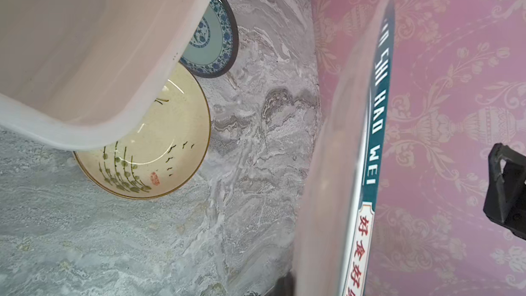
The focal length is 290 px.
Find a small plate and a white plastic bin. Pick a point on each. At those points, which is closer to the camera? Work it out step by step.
Small plate: at (142, 167), depth ≈ 37.4 cm
White plastic bin: at (52, 53), depth ≈ 30.3 cm
Comparison: 30.3 < 37.4
Answer: white plastic bin
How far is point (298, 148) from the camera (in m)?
0.684
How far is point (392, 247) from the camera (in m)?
0.795
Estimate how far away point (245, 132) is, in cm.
54.0
